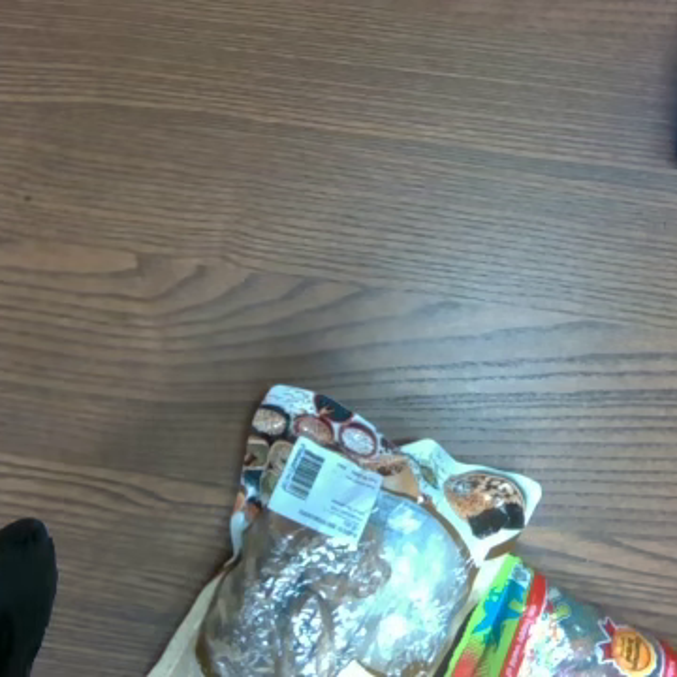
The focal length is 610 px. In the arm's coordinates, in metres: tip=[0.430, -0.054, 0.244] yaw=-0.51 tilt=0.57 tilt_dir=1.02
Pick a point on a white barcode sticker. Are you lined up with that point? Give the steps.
White barcode sticker: pixel (324, 495)
Going straight down, the gripper lands at: (353, 453)
Gap right in the image ≈ -0.015 m
Gap up in the image ≈ -0.021 m
Image right, in the arm's axes = (cos(yaw), sin(yaw)) = (cos(-0.51), sin(-0.51)) = (0.873, -0.488)
Image up, in the arm's axes = (-sin(yaw), cos(yaw)) = (0.488, 0.873)
Move = gap right × image right + gap up × image up = -0.015 × (0.873, -0.488) + (-0.021) × (0.488, 0.873) = (-0.023, -0.011) m
New position = tip + move = (0.430, -0.054) + (-0.023, -0.011) = (0.407, -0.065) m
Length of the move = √((-0.023)² + (-0.011)²) = 0.025 m
Lined up (within 0.02 m)? 0.025 ≥ 0.02, so no
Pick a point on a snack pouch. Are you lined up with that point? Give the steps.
Snack pouch: pixel (378, 525)
Going straight down, the gripper lands at: (353, 453)
Gap right in the image ≈ 0.013 m
Gap up in the image ≈ -0.035 m
Image right, in the arm's axes = (cos(yaw), sin(yaw)) = (cos(-0.51), sin(-0.51)) = (0.873, -0.488)
Image up, in the arm's axes = (-sin(yaw), cos(yaw)) = (0.488, 0.873)
Move = gap right × image right + gap up × image up = 0.013 × (0.873, -0.488) + (-0.035) × (0.488, 0.873) = (-0.006, -0.037) m
New position = tip + move = (0.430, -0.054) + (-0.006, -0.037) = (0.424, -0.091) m
Length of the move = √((-0.006)² + (-0.037)²) = 0.037 m
Lined up (within 0.02 m)? 0.037 ≥ 0.02, so no
